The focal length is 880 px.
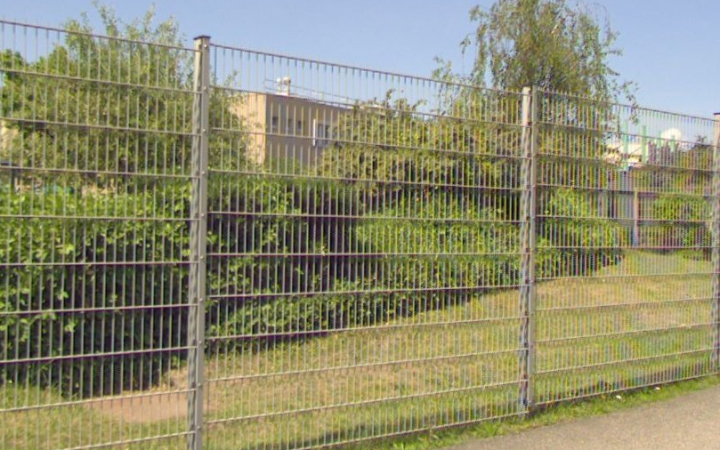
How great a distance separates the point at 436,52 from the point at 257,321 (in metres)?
19.4

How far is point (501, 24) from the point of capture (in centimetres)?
2215

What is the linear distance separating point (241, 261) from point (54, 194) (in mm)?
1624

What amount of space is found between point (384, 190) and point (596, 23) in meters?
13.6

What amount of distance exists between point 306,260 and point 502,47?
18.1m

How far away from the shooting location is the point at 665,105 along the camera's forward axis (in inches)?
274

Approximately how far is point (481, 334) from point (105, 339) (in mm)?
3535

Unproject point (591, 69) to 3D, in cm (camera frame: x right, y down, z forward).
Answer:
(575, -378, 2296)

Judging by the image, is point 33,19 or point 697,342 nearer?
point 33,19

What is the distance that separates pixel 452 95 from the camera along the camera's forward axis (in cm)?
2522

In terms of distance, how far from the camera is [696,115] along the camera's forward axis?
7.22 meters

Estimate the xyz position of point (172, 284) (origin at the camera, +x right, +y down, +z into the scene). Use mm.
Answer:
(-1488, 447, 6848)

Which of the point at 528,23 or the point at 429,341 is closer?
the point at 429,341

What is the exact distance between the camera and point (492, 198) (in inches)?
522

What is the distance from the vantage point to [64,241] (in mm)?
6103

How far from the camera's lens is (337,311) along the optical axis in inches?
313

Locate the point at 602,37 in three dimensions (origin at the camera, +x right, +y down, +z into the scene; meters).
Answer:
(6.41, -4.84, 24.45)

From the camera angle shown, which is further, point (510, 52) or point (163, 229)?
point (510, 52)

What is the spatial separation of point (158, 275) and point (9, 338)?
1321 millimetres

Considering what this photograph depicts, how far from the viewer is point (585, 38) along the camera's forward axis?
24279mm

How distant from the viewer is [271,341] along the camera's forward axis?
24.0 feet

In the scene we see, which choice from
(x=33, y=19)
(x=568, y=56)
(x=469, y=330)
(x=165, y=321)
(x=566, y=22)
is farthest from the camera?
(x=566, y=22)

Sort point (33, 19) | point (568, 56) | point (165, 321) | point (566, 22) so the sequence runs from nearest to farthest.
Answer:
point (33, 19)
point (165, 321)
point (568, 56)
point (566, 22)
